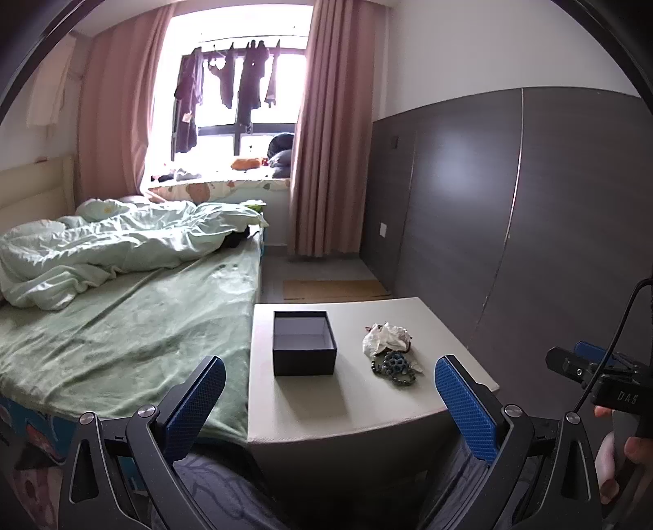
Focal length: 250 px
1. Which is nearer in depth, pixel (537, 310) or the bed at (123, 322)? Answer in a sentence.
Comparing pixel (537, 310) with the bed at (123, 322), the nearer to the camera is the bed at (123, 322).
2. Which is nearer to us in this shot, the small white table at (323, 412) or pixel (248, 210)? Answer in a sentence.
In the comparison between the small white table at (323, 412) and pixel (248, 210), the closer to the camera is the small white table at (323, 412).
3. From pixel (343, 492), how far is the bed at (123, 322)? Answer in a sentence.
A string stretched from pixel (343, 492) to the bed at (123, 322) would measure 60.9cm.
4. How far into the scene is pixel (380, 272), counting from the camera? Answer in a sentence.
In camera coordinates, pixel (380, 272) has a depth of 175.1cm.
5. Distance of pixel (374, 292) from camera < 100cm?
No.
